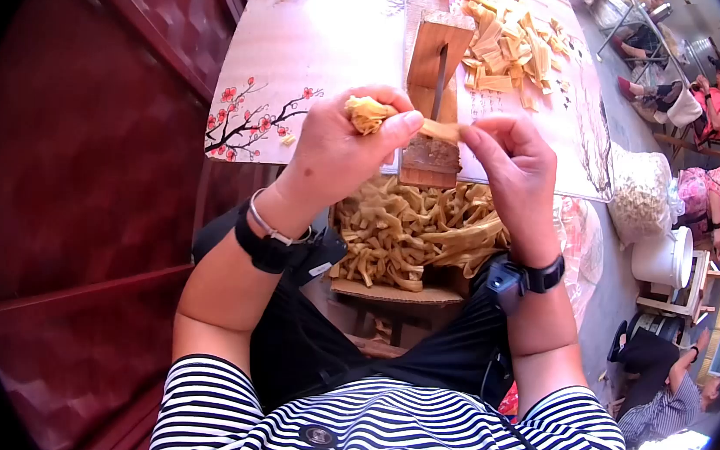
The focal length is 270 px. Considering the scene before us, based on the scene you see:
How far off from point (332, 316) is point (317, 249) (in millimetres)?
565

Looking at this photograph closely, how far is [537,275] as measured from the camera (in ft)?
0.718

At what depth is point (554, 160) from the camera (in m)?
0.178

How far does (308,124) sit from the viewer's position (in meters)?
0.183

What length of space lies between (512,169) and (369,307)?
63.9 cm

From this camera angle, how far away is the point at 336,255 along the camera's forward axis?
0.266 metres

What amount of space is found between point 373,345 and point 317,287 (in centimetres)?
31.8

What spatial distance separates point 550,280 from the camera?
214 mm

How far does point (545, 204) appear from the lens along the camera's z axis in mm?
186

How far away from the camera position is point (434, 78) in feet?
0.760

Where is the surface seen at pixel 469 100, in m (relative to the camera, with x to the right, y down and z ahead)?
(0.132, -0.148, 0.276)

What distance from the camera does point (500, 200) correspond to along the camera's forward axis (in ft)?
0.665

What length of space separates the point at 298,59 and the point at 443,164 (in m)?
0.209

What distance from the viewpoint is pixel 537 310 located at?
0.242m

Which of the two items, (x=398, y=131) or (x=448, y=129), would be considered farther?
(x=448, y=129)

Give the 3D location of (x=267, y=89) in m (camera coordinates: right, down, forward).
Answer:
(-0.110, -0.157, 0.269)

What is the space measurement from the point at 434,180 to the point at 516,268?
0.127 meters

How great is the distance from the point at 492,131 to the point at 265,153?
23.0 centimetres

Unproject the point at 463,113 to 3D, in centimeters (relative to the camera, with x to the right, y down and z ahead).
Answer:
(12.2, -13.1, 27.8)
